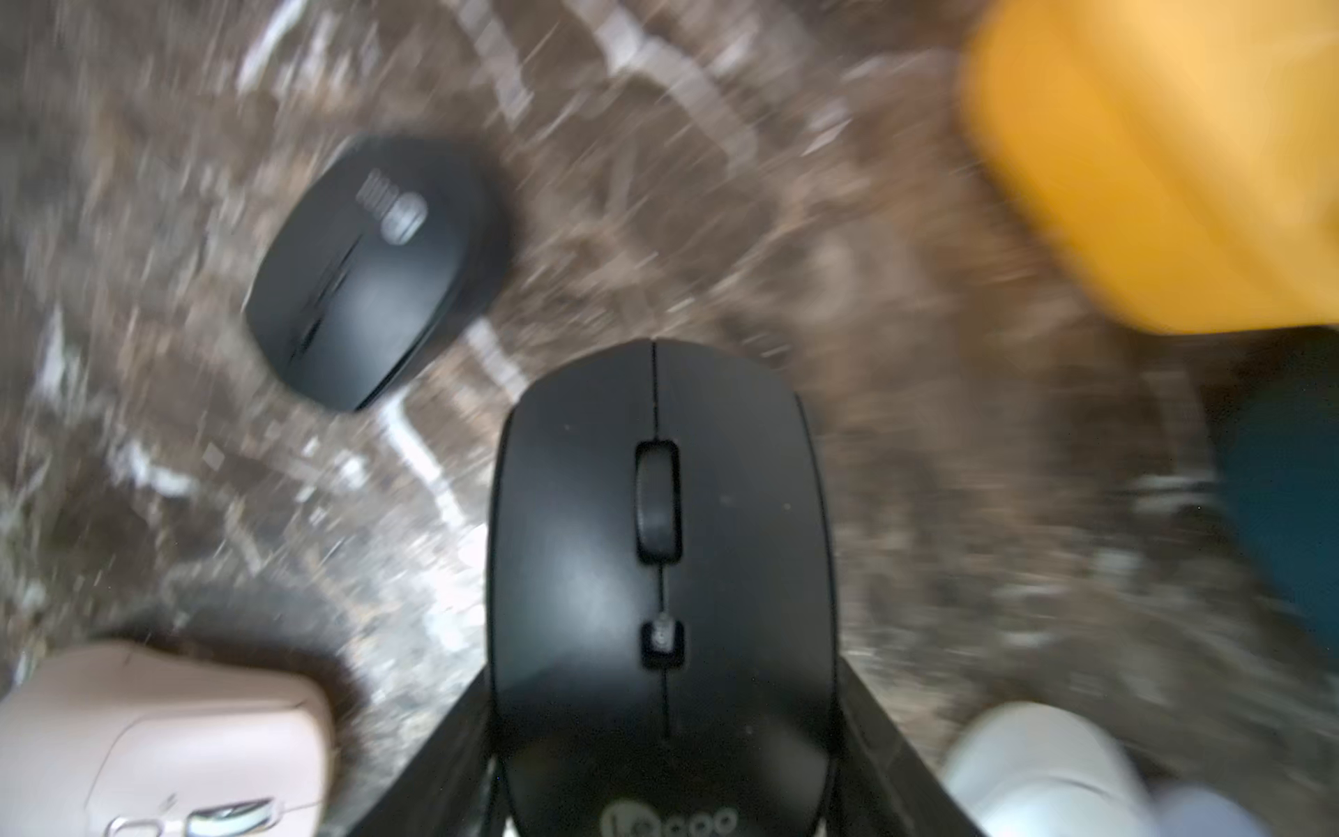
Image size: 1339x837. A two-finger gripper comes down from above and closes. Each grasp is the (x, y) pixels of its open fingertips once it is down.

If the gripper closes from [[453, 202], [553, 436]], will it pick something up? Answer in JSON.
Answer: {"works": false, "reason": "finger_hits_object"}

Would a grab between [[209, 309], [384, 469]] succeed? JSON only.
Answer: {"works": false, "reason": "slips"}

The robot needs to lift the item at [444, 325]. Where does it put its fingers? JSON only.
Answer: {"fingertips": [[282, 204], [453, 408]]}

